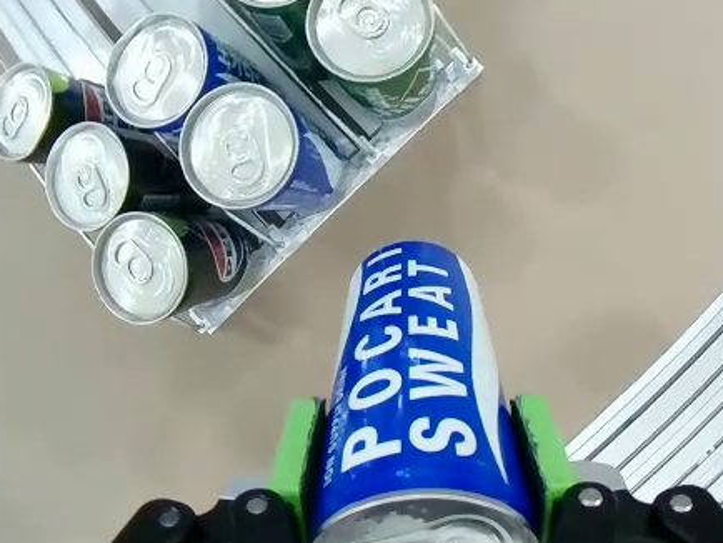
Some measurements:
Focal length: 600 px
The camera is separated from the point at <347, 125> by 36.3 cm.
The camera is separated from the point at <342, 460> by 12.1 cm.
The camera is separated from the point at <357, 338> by 16.7 cm.
